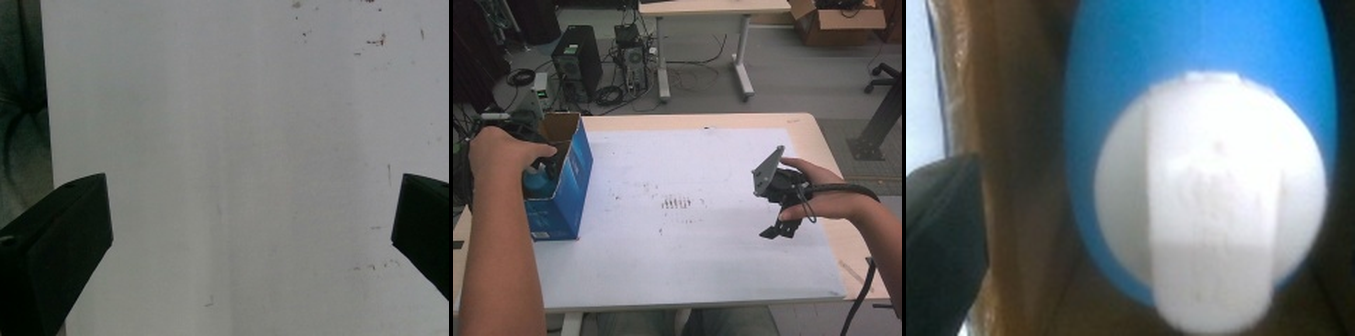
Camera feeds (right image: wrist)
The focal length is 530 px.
Of the point at <1328, 329> and the box seen at <968, 23>, the more distant from the viewpoint is the point at <1328, 329>.
The camera sees the point at <1025, 97> at a depth of 5.7in.
Comparing the point at <1346, 35> and the point at <1255, 111>, the smaller distance from the camera belongs to the point at <1255, 111>.
